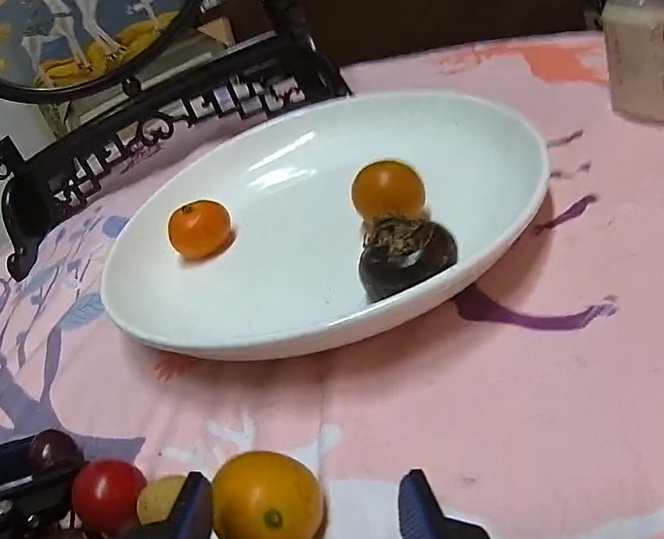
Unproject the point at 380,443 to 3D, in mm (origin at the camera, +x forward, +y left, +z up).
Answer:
(161, -17, -60)

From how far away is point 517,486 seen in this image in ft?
0.433

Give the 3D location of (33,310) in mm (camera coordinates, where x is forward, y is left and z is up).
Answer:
(357, 252, -25)

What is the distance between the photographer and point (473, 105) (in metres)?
0.295

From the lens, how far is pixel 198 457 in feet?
0.593

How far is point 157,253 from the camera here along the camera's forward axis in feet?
0.991

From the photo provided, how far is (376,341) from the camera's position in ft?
0.658

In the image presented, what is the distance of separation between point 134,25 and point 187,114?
0.370 ft

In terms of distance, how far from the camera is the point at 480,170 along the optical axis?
269 mm

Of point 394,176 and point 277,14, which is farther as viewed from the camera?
point 277,14

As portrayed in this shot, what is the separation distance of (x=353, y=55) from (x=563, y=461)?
3.706 ft

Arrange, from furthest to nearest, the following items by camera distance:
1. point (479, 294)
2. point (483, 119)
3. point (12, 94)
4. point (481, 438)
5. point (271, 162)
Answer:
point (12, 94) → point (271, 162) → point (483, 119) → point (479, 294) → point (481, 438)

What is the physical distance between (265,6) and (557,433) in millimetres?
441

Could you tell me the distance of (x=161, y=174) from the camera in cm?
48.7

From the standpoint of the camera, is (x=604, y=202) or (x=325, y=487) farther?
(x=604, y=202)

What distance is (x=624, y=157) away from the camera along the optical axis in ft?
0.843

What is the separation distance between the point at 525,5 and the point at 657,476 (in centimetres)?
107.3

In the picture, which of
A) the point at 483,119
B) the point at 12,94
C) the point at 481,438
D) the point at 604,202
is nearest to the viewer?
the point at 481,438

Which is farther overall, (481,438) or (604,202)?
(604,202)

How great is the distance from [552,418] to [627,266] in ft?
0.288

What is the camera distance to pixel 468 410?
161 millimetres

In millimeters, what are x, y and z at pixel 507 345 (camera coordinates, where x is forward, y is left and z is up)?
(178, -68, -27)

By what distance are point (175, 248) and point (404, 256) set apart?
0.157 meters
